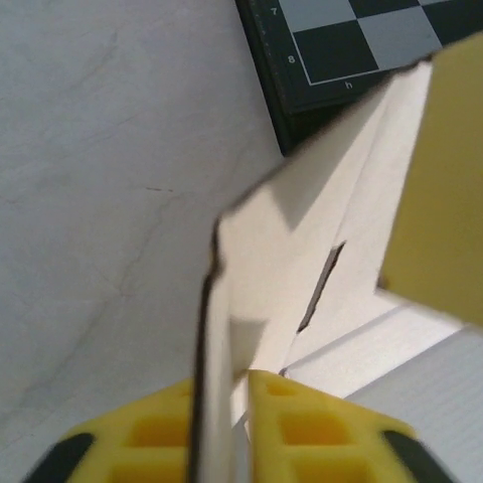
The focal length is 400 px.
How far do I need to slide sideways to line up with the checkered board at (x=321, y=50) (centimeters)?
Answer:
5.0 cm to the right
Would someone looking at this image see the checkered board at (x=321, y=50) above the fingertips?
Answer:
yes
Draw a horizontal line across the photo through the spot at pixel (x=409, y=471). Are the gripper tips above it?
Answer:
yes
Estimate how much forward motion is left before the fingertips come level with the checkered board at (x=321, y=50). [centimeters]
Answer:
18.4 cm
